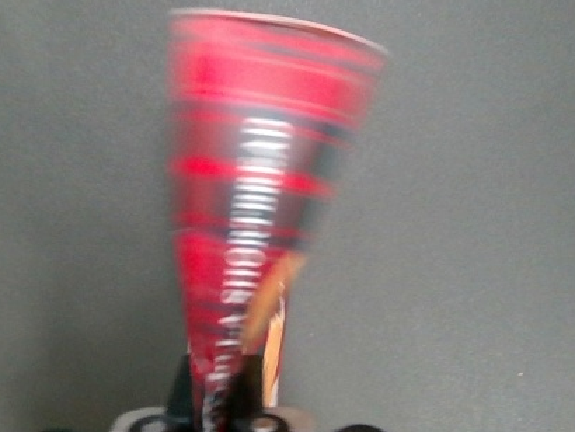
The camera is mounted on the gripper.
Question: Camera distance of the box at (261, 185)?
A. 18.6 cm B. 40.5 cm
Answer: A. 18.6 cm

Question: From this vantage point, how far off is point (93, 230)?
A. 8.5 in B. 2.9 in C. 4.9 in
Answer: A. 8.5 in

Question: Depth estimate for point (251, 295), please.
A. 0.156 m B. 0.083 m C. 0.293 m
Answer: A. 0.156 m

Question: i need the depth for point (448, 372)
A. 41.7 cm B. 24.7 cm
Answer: B. 24.7 cm

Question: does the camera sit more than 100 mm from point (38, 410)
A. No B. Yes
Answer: B. Yes

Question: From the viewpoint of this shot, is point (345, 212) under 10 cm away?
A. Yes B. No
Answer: B. No

